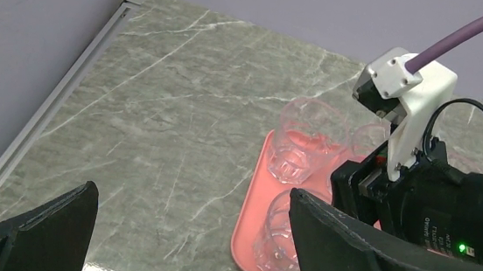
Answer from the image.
Aligning the TCP with the pink tray near (264, 188) requires a shift to the right.
The forward distance from the fingertips along the gripper's pointing direction to the pink tray near (264, 188) is 6.7 in.
